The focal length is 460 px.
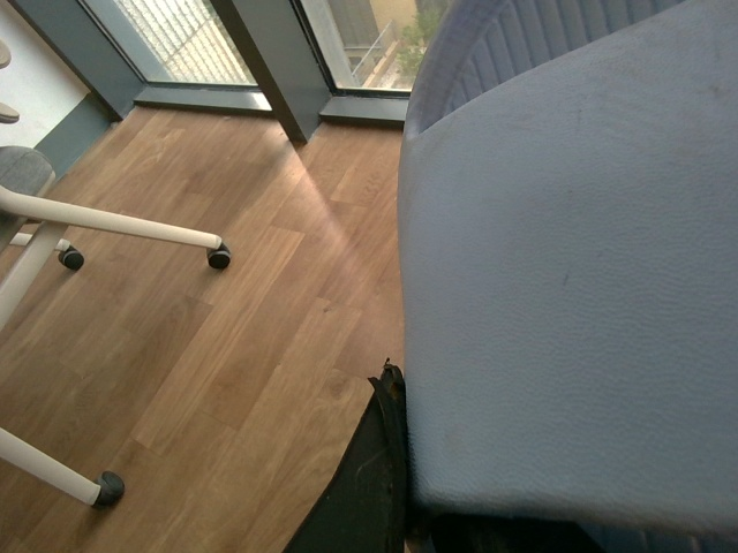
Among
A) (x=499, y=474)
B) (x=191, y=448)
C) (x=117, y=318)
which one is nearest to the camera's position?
(x=499, y=474)

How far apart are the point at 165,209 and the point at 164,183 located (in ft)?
0.411

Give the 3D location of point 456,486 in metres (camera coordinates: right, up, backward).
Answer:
(0.012, -0.028, -0.063)

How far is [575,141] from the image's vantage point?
0.068m

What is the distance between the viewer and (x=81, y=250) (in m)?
1.243

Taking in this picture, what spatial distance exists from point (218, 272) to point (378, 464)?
101.9cm

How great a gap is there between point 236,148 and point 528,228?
53.71 inches

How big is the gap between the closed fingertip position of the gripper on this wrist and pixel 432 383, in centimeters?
3.0

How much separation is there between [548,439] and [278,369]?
79.6 cm

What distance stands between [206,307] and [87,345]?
29.9cm

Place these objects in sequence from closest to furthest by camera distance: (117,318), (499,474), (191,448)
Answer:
1. (499,474)
2. (191,448)
3. (117,318)

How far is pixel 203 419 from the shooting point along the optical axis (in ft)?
2.665

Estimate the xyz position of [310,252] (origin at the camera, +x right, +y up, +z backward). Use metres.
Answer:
(-0.122, 0.064, -0.973)

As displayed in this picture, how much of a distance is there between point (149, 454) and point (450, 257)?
0.892 metres

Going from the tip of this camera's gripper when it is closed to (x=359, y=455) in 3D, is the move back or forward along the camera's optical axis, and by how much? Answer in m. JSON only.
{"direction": "back", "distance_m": 0.034}

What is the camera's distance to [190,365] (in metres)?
0.892

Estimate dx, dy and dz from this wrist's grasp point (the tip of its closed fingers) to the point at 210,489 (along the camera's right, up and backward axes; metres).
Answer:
(-0.263, -0.310, -0.634)

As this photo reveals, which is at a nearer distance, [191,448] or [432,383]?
[432,383]

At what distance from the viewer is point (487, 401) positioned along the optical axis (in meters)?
0.066

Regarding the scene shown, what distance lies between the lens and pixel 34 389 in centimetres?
97.8

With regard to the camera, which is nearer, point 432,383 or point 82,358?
point 432,383

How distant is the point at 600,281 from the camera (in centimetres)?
6.1

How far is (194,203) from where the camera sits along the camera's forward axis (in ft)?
3.957

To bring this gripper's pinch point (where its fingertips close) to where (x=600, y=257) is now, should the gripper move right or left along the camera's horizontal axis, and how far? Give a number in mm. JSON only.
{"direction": "right", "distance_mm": 22}

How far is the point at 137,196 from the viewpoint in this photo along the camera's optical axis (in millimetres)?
1304

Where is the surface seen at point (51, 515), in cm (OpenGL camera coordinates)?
(-56.0, -41.0, -80.5)

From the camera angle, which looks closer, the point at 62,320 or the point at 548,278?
the point at 548,278
